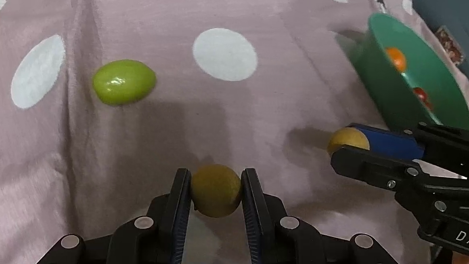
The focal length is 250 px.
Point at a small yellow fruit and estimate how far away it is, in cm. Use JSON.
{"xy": [215, 186], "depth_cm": 10.4}
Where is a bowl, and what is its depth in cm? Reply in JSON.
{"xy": [390, 89], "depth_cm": 19.9}
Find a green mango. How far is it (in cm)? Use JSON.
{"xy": [121, 82], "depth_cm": 17.2}
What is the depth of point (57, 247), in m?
0.058
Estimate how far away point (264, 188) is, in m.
0.184
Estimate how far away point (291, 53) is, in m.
0.263
